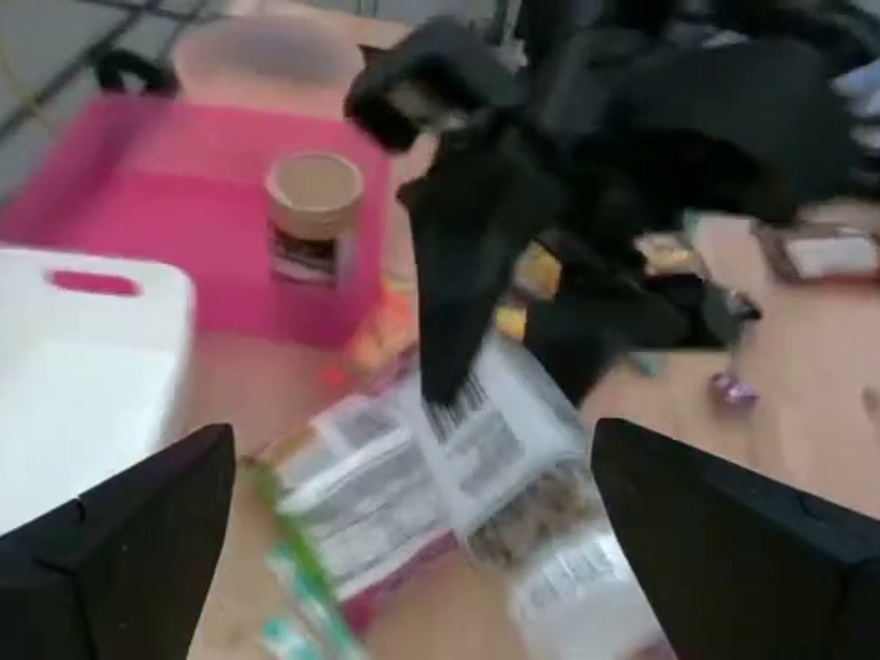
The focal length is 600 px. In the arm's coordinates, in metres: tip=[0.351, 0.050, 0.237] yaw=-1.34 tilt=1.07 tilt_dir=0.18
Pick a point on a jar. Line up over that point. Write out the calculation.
Jar: at (312, 215)
Going straight down, the gripper lands: below the image
Offset right in the image ≈ -0.024 m
Offset up in the image ≈ 0.225 m
Image right, in the arm's axes = (cos(yaw), sin(yaw)) = (cos(-1.34), sin(-1.34)) = (0.229, -0.973)
Image up, in the arm's axes = (-sin(yaw), cos(yaw)) = (0.973, 0.229)
Move = offset right · image right + offset up · image up = -0.024 · (0.229, -0.973) + 0.225 · (0.973, 0.229) = (0.213, 0.075) m
Goal = tip + move = (0.351, 0.050) + (0.213, 0.075) = (0.564, 0.125) m
Distance to move = √(0.213² + 0.075²) = 0.226 m
Lined up before the move (within 0.02 m)? 0.226 ≥ 0.02, so no
